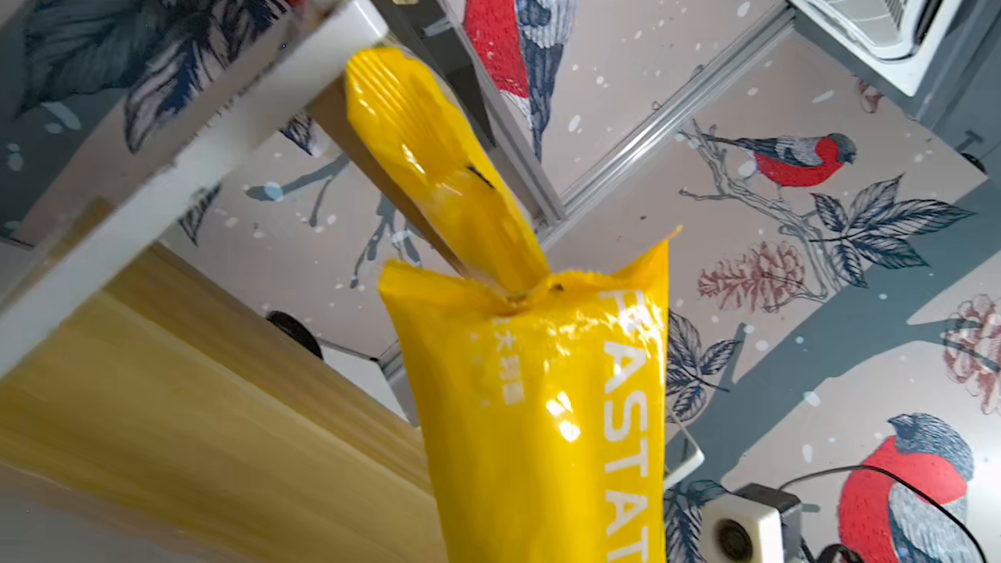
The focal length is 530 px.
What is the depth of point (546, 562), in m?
0.150
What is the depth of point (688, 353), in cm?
86.5
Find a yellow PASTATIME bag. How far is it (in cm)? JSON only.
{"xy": [417, 134], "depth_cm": 14.0}
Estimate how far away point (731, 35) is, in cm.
92.0
